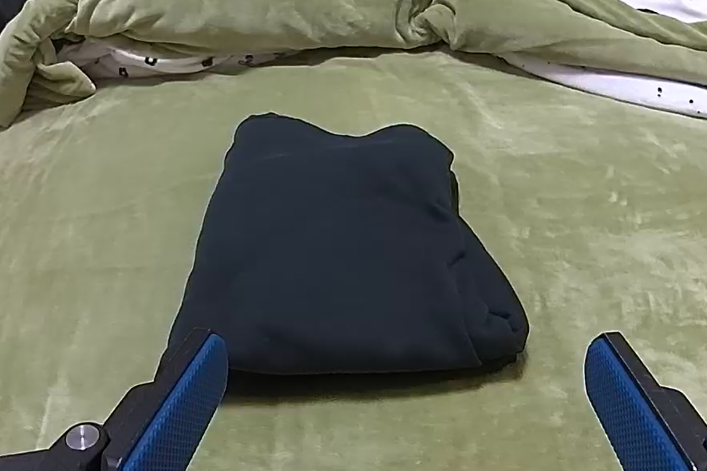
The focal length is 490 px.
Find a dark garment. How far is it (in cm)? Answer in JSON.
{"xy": [345, 255], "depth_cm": 39.5}
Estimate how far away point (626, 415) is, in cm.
8.9
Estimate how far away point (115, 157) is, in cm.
63.1
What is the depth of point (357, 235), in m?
0.412
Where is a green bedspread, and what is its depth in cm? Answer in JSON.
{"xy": [637, 235], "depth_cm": 47.6}
